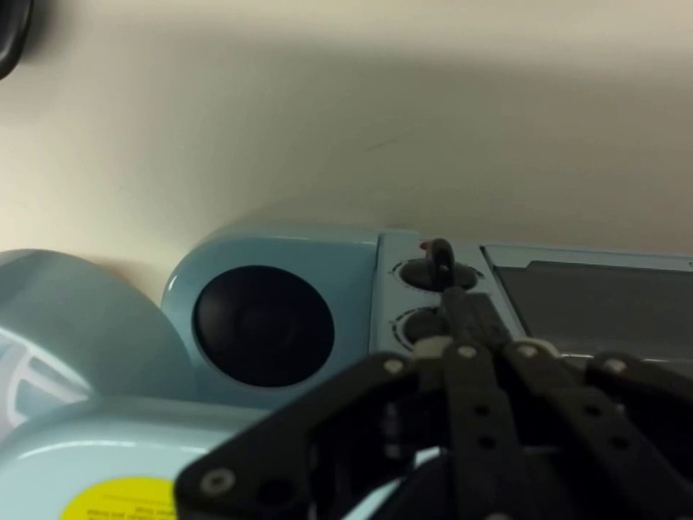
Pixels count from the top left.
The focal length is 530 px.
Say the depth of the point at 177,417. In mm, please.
160
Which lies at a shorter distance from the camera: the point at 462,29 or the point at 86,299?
point at 86,299
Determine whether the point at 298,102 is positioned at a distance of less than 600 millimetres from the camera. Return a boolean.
true
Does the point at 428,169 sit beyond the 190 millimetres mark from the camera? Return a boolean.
true
